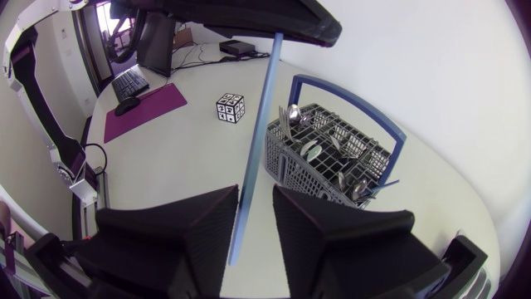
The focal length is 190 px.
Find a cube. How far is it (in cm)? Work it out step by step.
Location: (229, 104)
Edges: (216, 108), (244, 108)
Size in pixels = 244 - 216 = 28 px
True size ≈ 8.0 cm
Depth = focal length × true size / size in pixels = 190 × 8.0 / 28 = 54.3 cm
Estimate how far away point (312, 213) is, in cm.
5.6
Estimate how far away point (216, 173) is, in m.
0.42
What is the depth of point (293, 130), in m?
0.34
